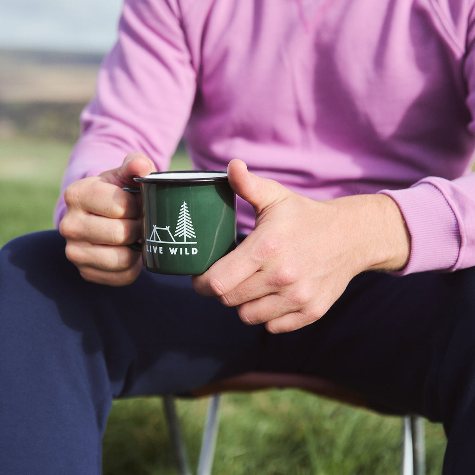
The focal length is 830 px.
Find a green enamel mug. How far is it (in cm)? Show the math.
Pixel: (185, 220)
Edges: (173, 274), (198, 171)
Size in pixels = sqrt((198 - 173)^2 + (274 - 171)^2) = 106 px
True size: about 8.4 cm
Distance from the camera = focal length * true size / size in pixels = 830 * 8.4 / 106 = 65.8 cm
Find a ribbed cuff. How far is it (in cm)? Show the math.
Pixel: (427, 228)
Edges: (416, 183), (439, 270)
Size in pixels = sqrt((439 - 416)^2 + (270 - 183)^2) = 90 px
True size: about 7.7 cm
Distance from the camera = focal length * true size / size in pixels = 830 * 7.7 / 90 = 71.0 cm
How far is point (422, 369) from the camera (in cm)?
75.7
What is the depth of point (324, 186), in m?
0.896
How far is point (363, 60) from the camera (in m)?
0.867
